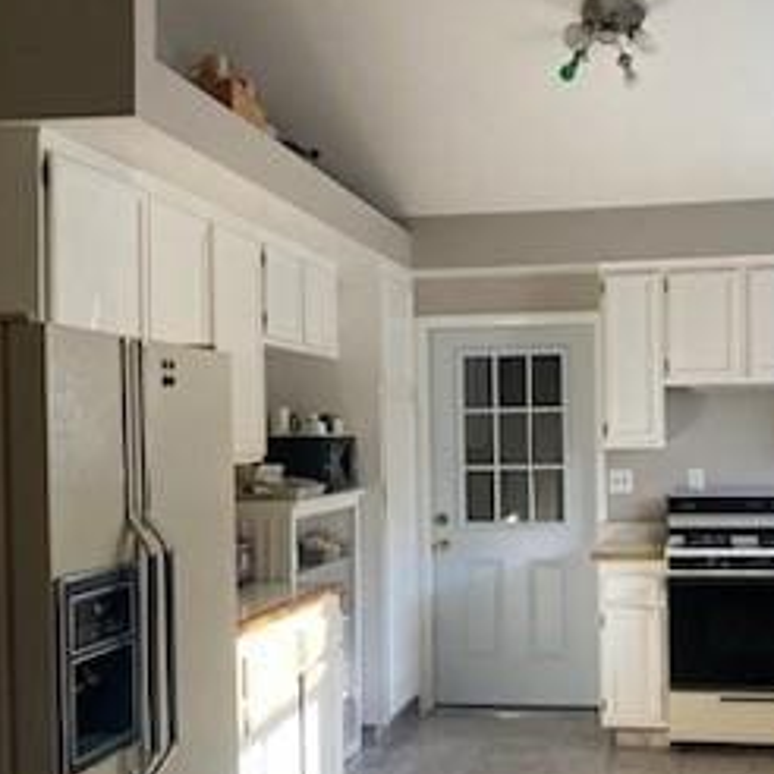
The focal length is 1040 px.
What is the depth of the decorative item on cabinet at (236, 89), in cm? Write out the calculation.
Opposite edges: (192, 65), (273, 129)
Actual size ~ 30.6 cm
Apparent size = sqrt((273 - 192)**2 + (129 - 65)**2) = 103 px
Distance from the camera = focal length * actual size / apparent size = 1040 * 30.6 / 103 = 309.0 cm
